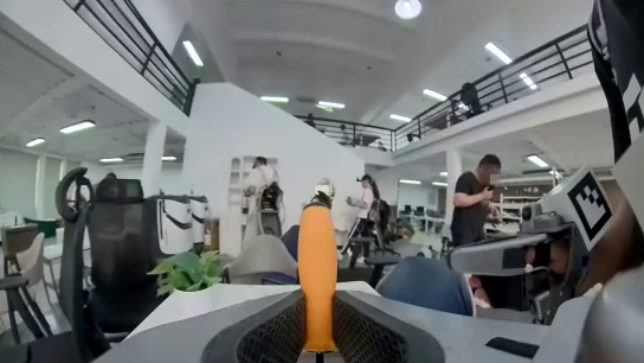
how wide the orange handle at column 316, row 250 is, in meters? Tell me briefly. To fit around the orange handle at column 316, row 250, the fingers should spread 0.022 m.
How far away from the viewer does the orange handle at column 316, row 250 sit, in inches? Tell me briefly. Measured from the camera, the orange handle at column 316, row 250 is 4.3 in away.
